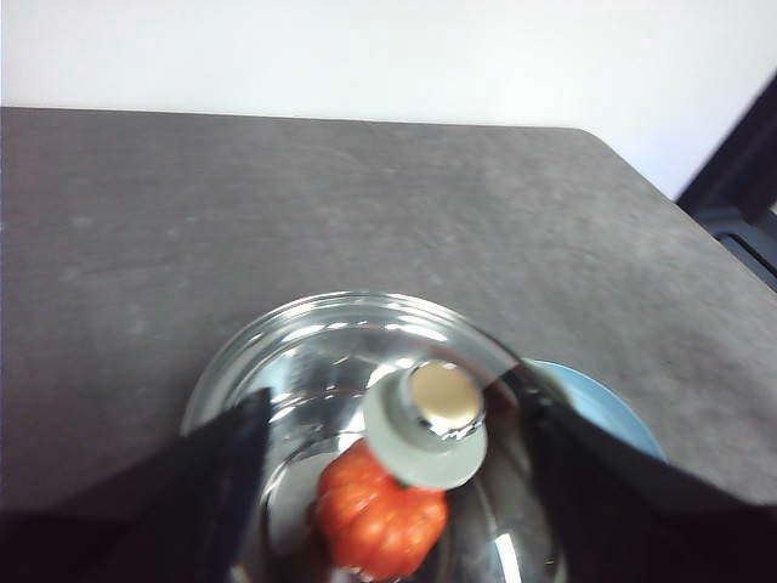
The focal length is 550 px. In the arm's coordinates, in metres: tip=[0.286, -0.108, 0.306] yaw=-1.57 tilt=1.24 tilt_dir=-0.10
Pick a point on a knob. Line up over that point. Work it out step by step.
Knob: at (427, 425)
Spot straight below the gripper: below the picture
Offset right in the picture ≈ 0.045 m
Offset up in the picture ≈ 0.073 m
Picture right, in the arm's axes = (cos(yaw), sin(yaw)) = (cos(-1.57), sin(-1.57)) = (0.001, -1.000)
Picture up, in the arm's axes = (-sin(yaw), cos(yaw)) = (1.000, 0.001)
Move = offset right · picture right + offset up · picture up = 0.045 · (0.001, -1.000) + 0.073 · (1.000, 0.001) = (0.073, -0.045) m
Goal = tip + move = (0.286, -0.108) + (0.073, -0.045) = (0.359, -0.153) m
Distance to move = √(0.073² + (-0.045)²) = 0.086 m
Already lined up (within 0.02 m)? 0.086 ≥ 0.02, so no
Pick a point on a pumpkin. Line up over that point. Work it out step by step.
Pumpkin: at (378, 521)
Spot straight below the gripper: below the picture
Offset right in the picture ≈ 0.045 m
Offset up in the picture ≈ 0.070 m
Picture right, in the arm's axes = (cos(yaw), sin(yaw)) = (cos(-1.57), sin(-1.57)) = (0.001, -1.000)
Picture up, in the arm's axes = (-sin(yaw), cos(yaw)) = (1.000, 0.001)
Move = offset right · picture right + offset up · picture up = 0.045 · (0.001, -1.000) + 0.070 · (1.000, 0.001) = (0.070, -0.045) m
Goal = tip + move = (0.286, -0.108) + (0.070, -0.045) = (0.356, -0.153) m
Distance to move = √(0.070² + (-0.045)²) = 0.083 m
Already lined up (within 0.02 m)? 0.083 ≥ 0.02, so no
